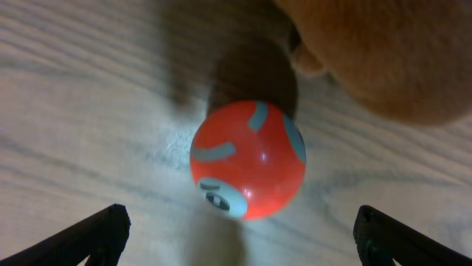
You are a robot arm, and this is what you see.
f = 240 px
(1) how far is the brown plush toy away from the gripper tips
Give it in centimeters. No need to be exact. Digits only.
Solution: 8
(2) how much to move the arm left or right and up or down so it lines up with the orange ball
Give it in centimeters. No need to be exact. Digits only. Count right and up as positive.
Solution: (1, 2)
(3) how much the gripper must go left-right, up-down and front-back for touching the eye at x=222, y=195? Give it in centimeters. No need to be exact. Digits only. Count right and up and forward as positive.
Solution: (-1, 0, 1)
